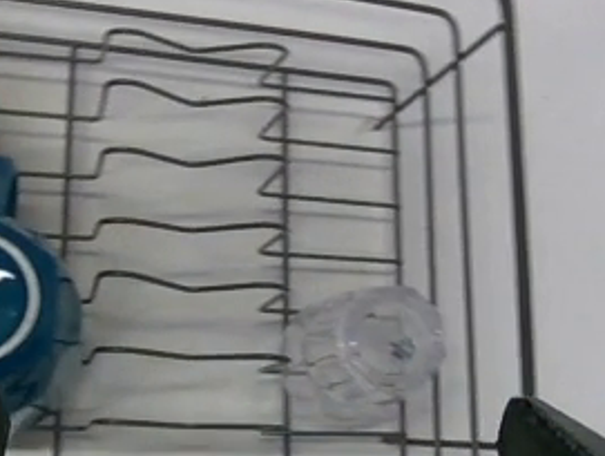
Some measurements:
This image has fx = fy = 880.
Comparing point (85, 273) and point (534, 61), the more distant object is point (534, 61).
Point (594, 195) is at a depth of 536 mm.
Looking at point (282, 74) and point (519, 148), the camera sits closer to point (519, 148).
Point (85, 273) and point (18, 19) sit about 140 mm from each other.
Taking depth into account, point (594, 195) and point (519, 148) are 159 mm apart.
